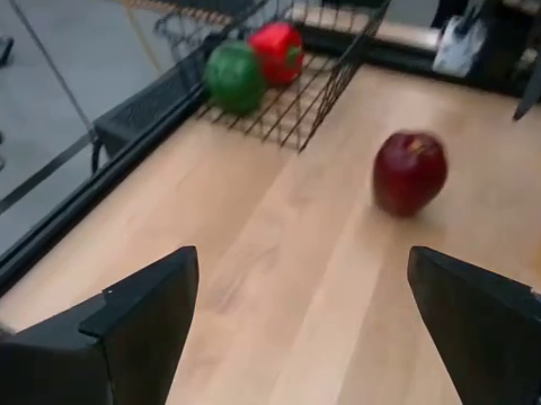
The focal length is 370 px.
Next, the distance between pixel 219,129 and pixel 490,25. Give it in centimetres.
39.0

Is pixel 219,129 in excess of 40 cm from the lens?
yes

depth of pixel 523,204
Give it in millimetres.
394

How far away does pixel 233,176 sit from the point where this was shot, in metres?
0.426

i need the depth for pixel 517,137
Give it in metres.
0.470

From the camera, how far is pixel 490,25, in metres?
0.488

